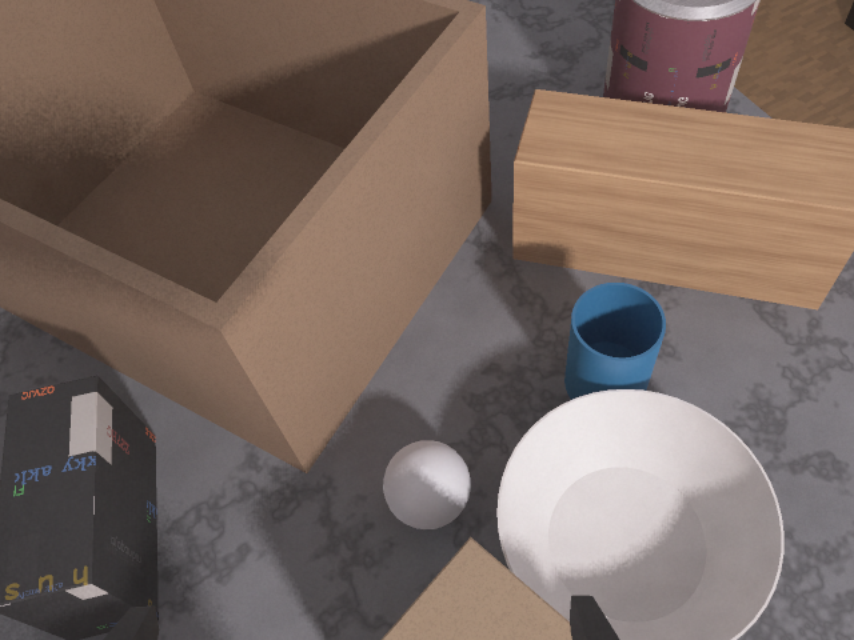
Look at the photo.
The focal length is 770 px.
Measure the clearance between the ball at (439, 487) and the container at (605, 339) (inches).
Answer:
2.6
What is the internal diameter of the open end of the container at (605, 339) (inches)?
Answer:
1.5
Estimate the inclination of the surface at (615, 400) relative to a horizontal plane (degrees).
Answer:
73
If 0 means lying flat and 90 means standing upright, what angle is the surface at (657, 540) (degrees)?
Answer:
0
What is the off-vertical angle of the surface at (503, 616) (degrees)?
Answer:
90
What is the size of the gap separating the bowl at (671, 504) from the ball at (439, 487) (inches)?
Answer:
0.7
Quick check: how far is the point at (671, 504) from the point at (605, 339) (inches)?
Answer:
3.5
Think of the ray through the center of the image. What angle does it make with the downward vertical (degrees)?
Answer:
33
